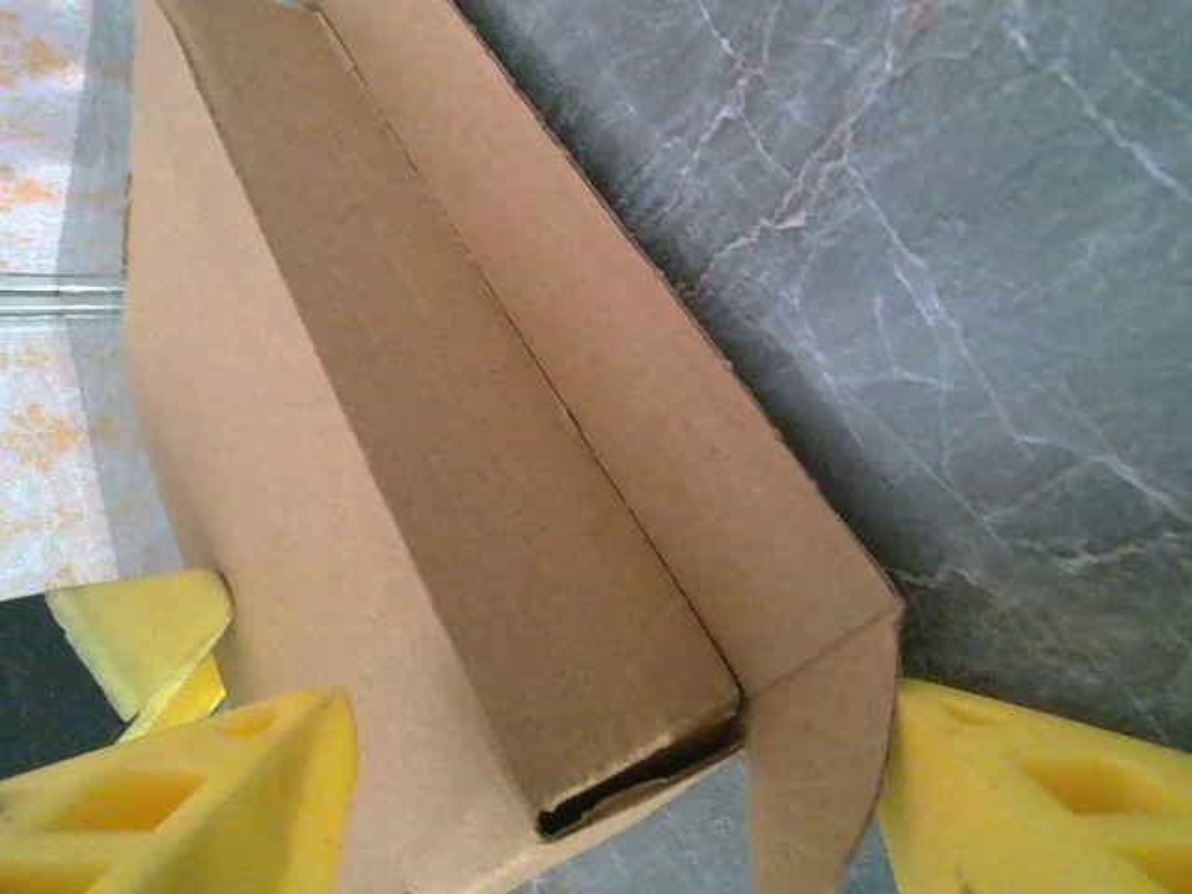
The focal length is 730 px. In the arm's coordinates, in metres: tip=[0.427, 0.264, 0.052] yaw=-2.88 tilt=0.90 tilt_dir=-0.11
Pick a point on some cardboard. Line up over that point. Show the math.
Cardboard: pixel (490, 501)
Where the gripper would land: (606, 714)
Gap right in the picture ≈ -0.023 m
Gap up in the picture ≈ 0.025 m
Picture right, in the arm's axes = (cos(yaw), sin(yaw)) = (cos(-2.88), sin(-2.88)) = (-0.966, -0.259)
Picture up, in the arm's axes = (-sin(yaw), cos(yaw)) = (0.259, -0.966)
Move = gap right × picture right + gap up × picture up = -0.023 × (-0.966, -0.259) + 0.025 × (0.259, -0.966) = (0.029, -0.018) m
Target = tip + move = (0.427, 0.264) + (0.029, -0.018) = (0.456, 0.246) m
Distance to move = √(0.029² + (-0.018)²) = 0.034 m
Already lined up (within 0.02 m)? 0.034 ≥ 0.02, so no
